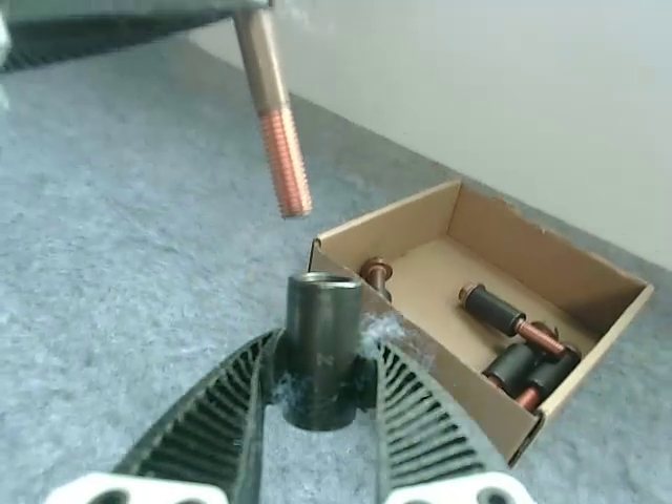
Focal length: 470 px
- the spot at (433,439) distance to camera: 9 cm
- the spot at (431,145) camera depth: 50 cm
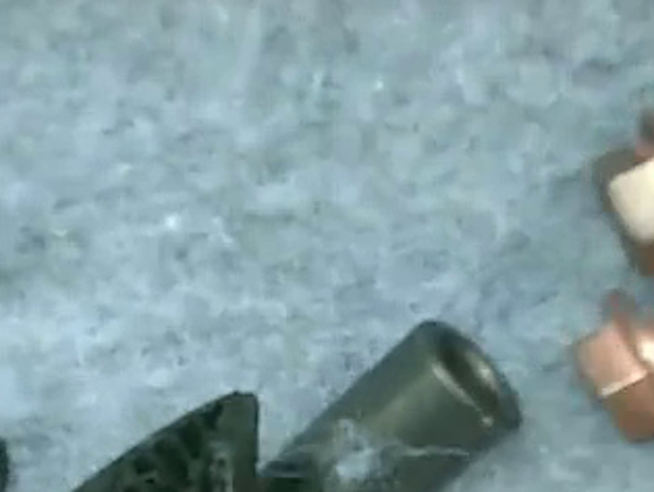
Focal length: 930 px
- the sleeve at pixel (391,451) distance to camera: 12 cm
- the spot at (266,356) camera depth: 13 cm
